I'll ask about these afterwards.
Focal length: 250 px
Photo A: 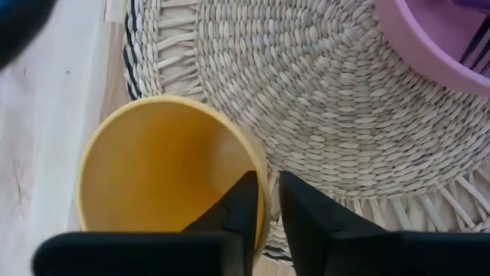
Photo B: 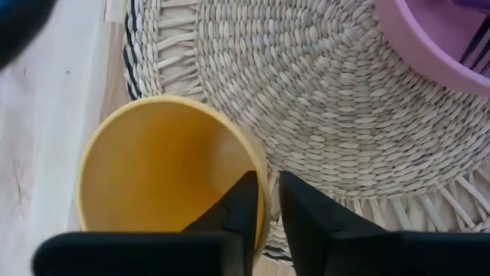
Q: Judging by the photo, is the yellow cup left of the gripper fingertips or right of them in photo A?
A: Left
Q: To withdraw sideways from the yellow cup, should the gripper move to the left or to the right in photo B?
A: Right
